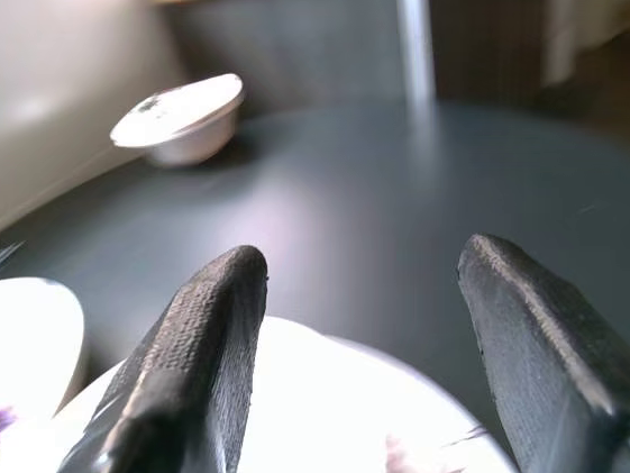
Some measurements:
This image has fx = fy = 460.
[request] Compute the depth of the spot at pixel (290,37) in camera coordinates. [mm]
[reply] 527 mm
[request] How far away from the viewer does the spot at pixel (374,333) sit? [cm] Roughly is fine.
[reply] 25 cm
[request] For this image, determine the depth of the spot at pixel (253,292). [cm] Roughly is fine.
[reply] 9 cm
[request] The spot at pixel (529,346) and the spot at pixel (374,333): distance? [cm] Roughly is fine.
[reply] 18 cm
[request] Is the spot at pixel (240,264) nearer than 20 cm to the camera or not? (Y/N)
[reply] Y
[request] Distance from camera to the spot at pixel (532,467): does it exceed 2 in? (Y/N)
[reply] Y
